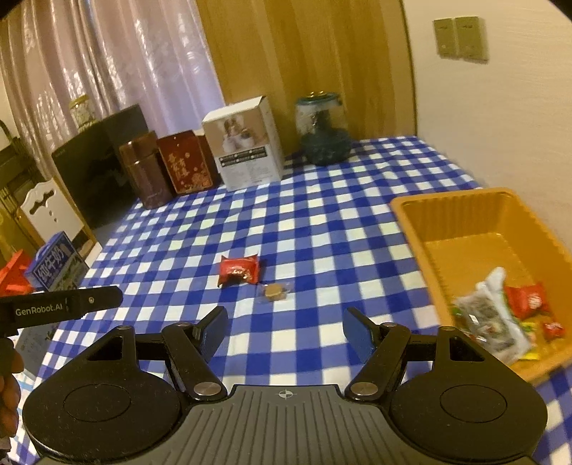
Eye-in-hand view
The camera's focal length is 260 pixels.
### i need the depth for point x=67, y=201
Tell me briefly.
In camera coordinates, point x=67, y=201 has a depth of 1.172 metres.

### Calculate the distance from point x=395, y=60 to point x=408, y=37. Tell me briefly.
The distance of point x=395, y=60 from point x=408, y=37 is about 0.085 metres.

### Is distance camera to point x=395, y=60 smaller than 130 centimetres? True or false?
True

